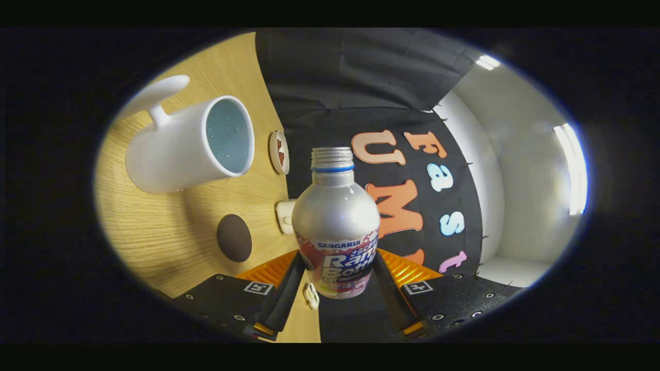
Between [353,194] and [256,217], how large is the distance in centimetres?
34.6

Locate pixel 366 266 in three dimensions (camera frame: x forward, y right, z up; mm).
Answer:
(118, 25, -66)

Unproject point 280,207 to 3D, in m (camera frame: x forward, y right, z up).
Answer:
(0.538, -0.179, -0.059)

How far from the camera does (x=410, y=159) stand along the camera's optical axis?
933 mm

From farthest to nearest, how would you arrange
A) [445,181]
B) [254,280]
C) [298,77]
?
[445,181] → [298,77] → [254,280]

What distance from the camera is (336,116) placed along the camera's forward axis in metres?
0.967

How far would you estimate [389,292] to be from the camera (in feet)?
0.278

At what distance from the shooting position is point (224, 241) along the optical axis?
8.20 inches

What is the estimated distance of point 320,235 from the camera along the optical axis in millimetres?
98

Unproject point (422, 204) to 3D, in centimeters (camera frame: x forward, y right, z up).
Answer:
(88.4, 50.7, -7.9)

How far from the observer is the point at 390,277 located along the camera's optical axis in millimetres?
91

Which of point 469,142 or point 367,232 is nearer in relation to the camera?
point 367,232

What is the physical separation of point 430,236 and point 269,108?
44.07 inches

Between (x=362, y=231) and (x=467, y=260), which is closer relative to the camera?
(x=362, y=231)

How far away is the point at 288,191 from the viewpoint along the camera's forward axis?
856 mm

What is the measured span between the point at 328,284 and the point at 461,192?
1160 mm

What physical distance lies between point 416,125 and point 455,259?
1080 millimetres

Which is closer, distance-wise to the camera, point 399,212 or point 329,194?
point 329,194

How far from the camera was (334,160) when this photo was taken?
0.098 metres

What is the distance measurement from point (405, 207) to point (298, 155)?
689 millimetres

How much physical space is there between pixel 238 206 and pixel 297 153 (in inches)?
27.48

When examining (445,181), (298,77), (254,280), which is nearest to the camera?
(254,280)

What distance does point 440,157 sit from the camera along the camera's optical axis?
0.942 metres
